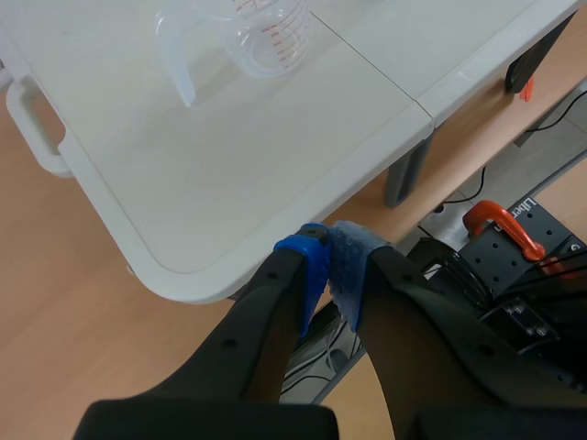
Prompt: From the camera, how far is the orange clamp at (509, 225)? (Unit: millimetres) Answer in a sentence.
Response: The depth of the orange clamp at (509, 225) is 442 millimetres.

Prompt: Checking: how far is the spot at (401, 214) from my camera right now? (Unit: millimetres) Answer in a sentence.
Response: The z-distance from the camera to the spot at (401, 214) is 499 millimetres.

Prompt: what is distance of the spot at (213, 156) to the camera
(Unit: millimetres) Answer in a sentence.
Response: The camera is separated from the spot at (213, 156) by 323 millimetres.

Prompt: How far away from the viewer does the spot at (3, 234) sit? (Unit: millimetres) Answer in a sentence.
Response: The depth of the spot at (3, 234) is 598 millimetres.

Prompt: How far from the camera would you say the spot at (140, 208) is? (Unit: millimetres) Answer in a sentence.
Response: Relative to the camera, the spot at (140, 208) sits at a depth of 319 millimetres.

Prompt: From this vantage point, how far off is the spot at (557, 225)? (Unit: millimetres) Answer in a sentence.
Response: The range from the camera to the spot at (557, 225) is 444 millimetres.

